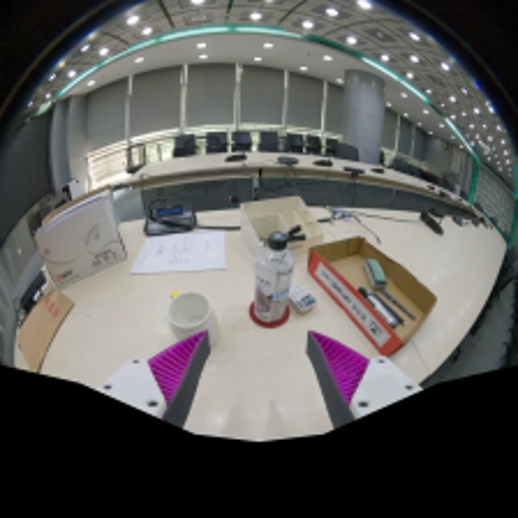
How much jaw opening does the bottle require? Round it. 6 centimetres wide.
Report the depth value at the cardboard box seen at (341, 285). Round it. About 44 centimetres.
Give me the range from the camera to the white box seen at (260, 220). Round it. Roughly 61 centimetres from the viewpoint.
